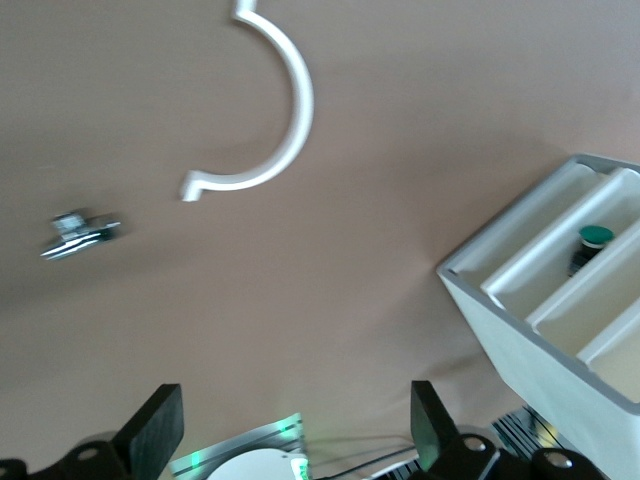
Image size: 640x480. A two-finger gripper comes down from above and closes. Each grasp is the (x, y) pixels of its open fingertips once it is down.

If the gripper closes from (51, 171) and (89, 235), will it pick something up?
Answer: No

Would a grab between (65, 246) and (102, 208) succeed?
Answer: No

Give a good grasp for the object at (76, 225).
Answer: [[53, 206], [93, 256]]

